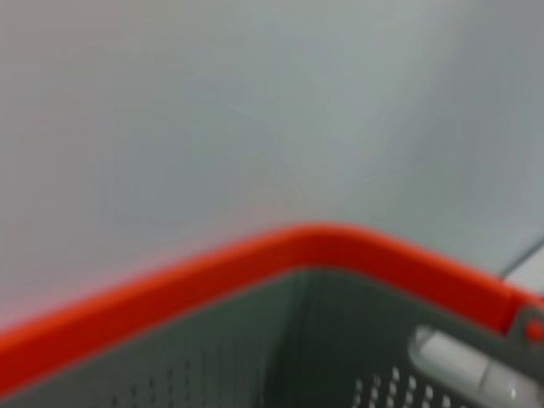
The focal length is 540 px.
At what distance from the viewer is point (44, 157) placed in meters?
0.210

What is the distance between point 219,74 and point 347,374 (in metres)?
0.191

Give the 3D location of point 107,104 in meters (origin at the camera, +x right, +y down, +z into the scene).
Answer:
(-0.066, -0.040, 0.221)

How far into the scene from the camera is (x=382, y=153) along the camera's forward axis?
374mm

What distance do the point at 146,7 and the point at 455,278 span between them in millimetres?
187

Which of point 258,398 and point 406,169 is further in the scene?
point 406,169

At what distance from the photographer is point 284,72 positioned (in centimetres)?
28.3

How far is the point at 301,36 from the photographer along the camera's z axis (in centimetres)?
28.3

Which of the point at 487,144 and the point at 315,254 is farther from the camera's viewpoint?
the point at 487,144

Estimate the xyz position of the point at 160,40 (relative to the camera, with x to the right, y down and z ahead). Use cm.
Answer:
(-4.6, -6.8, 22.7)

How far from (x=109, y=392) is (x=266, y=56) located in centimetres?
17.6

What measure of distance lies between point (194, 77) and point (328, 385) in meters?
0.204

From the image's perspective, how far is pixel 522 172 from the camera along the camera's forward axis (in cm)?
56.9

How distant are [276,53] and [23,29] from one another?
0.402 ft

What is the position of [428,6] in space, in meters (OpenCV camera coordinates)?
(0.099, -0.125, 0.352)

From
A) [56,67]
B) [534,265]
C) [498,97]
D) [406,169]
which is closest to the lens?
[56,67]

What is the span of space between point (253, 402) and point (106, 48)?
0.731 ft

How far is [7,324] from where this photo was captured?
0.222 m

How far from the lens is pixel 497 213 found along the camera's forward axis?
55.9 centimetres

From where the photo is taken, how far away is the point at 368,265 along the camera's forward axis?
11.79 inches

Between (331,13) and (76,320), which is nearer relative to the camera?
(76,320)

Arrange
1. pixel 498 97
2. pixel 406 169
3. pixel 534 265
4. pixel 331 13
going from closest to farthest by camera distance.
pixel 331 13 < pixel 406 169 < pixel 498 97 < pixel 534 265

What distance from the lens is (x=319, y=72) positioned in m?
0.302
